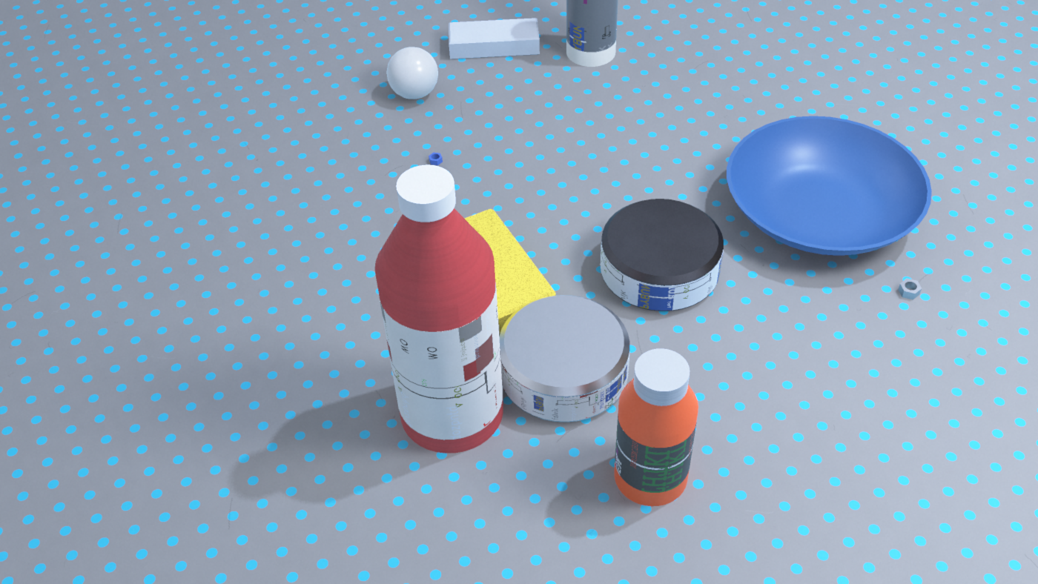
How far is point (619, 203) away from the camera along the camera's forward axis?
0.859m

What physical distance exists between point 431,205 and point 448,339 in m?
0.087

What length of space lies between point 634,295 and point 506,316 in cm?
9.1

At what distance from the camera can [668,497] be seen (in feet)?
2.210

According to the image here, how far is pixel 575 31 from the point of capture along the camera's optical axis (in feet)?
3.136

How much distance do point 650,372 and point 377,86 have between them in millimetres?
456

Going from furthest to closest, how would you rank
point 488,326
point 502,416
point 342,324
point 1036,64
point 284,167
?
point 1036,64 > point 284,167 > point 342,324 > point 502,416 > point 488,326

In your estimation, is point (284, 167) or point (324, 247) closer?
point (324, 247)

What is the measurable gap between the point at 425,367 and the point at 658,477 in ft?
0.491

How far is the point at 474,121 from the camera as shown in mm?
929

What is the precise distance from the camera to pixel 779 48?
3.238 ft

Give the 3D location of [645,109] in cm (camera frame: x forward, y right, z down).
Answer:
(93.5, 10.5, -15.2)

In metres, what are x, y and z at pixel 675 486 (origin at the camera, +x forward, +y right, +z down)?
(0.668, 0.093, 0.115)

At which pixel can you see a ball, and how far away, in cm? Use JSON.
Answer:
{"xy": [412, 73], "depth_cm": 92.0}

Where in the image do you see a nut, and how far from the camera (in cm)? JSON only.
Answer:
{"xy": [910, 285], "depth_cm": 79.0}

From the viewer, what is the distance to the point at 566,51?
0.986m

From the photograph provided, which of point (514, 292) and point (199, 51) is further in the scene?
point (199, 51)

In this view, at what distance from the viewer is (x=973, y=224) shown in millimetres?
833

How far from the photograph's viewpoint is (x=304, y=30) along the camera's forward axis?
1025 millimetres
